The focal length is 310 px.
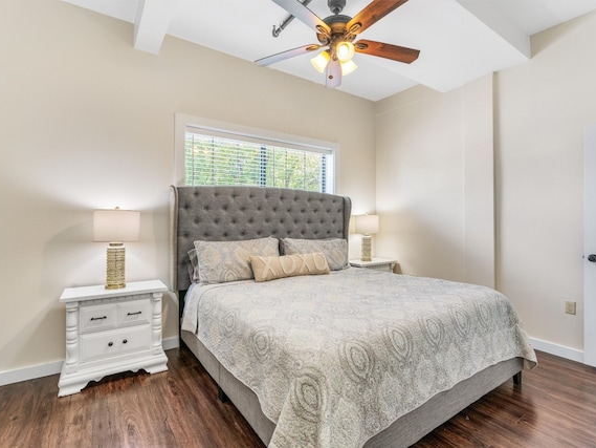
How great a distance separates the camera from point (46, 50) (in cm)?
250

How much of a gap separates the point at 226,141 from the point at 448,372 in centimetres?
288

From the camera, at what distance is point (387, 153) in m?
4.38

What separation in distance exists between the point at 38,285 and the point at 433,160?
413cm

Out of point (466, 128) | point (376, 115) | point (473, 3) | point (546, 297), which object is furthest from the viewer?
point (376, 115)

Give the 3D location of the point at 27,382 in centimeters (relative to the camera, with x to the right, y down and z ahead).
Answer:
(-202, 118, 238)

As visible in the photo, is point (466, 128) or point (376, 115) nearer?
point (466, 128)

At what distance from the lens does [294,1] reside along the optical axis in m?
1.66

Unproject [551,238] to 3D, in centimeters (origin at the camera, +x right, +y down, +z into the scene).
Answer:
(236, 14, 278)

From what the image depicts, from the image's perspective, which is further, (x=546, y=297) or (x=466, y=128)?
(x=466, y=128)

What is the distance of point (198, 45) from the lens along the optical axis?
3.12 meters

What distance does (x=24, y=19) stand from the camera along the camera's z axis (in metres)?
2.43

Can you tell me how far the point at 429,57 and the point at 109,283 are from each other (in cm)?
345

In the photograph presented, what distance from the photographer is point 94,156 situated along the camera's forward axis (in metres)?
2.66

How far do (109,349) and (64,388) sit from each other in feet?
1.07

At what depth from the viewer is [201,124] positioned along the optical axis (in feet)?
10.2

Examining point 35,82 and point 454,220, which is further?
point 454,220

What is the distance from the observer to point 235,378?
5.85 feet

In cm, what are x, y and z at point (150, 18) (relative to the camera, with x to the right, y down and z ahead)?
(-113, -157, 240)

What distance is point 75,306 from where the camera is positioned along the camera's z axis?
2.25 m

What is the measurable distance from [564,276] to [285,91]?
135 inches

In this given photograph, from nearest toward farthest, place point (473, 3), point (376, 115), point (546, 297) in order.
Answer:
1. point (473, 3)
2. point (546, 297)
3. point (376, 115)

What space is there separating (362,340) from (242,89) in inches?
116
